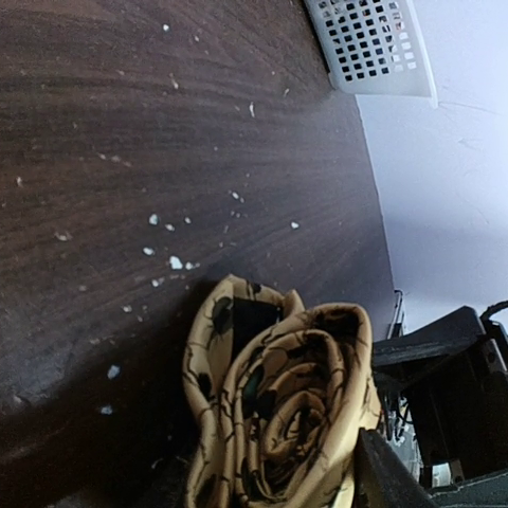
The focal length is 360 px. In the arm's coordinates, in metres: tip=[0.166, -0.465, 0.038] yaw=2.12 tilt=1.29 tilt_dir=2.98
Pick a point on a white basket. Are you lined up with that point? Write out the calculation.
White basket: at (373, 42)
Spot straight below the gripper: (202, 438)
Offset right in the image: about 0.120 m
Offset up in the image: about 0.330 m
Image right, in the arm's axes = (cos(yaw), sin(yaw)) = (cos(2.12), sin(2.12)) = (-0.522, 0.853)
Image up, in the arm's axes = (-sin(yaw), cos(yaw)) = (-0.853, -0.522)
Move = offset right * image right + offset up * image up = 0.120 * (-0.522, 0.853) + 0.330 * (-0.853, -0.522) = (-0.344, -0.070) m
Target = tip + move = (0.166, -0.465) + (-0.344, -0.070) = (-0.178, -0.535) m
Length of the move = sqrt((-0.344)^2 + (-0.070)^2) = 0.351 m
Lined up (within 0.02 m)? 0.351 >= 0.02, so no
